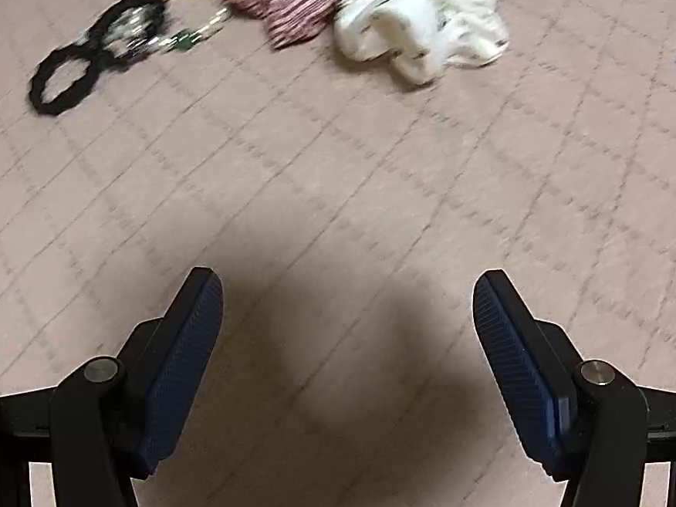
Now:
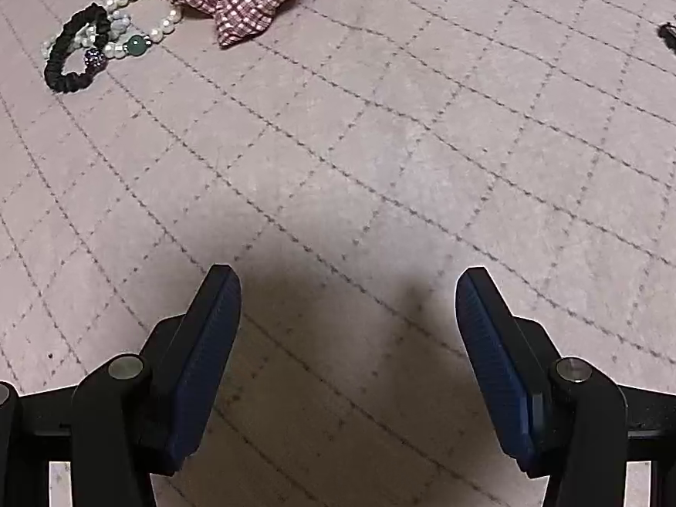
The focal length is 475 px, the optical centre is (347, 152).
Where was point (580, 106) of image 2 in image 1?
[613, 124]
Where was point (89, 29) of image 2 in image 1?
[131, 21]
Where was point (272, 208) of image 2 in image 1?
[334, 206]
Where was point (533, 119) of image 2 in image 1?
[572, 134]
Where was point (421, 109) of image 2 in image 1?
[474, 119]
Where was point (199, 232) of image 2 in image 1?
[261, 228]
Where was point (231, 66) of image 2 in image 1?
[284, 67]
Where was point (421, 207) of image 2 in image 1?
[477, 210]
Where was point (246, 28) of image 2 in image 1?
[301, 33]
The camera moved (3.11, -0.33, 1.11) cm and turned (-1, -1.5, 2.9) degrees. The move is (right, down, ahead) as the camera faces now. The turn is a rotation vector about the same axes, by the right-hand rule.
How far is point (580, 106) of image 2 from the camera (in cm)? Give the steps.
Same point in image 1: (613, 124)
Lens distortion: too large to triangulate
Estimated depth ~ 19.1 cm
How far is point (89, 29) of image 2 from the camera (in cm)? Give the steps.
Same point in image 1: (131, 21)
Lens distortion: too large to triangulate
Estimated depth ~ 27.0 cm
